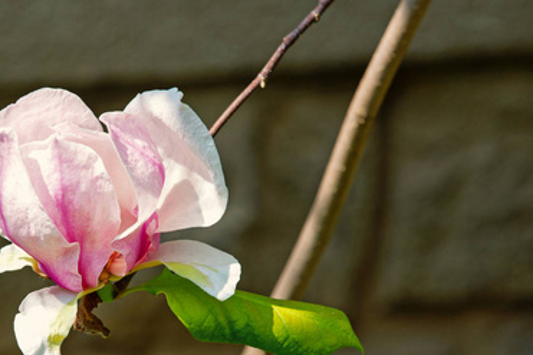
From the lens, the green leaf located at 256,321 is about 48.1 centimetres away.
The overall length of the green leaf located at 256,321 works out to 9.0 centimetres.
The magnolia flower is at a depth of 47.4 centimetres.
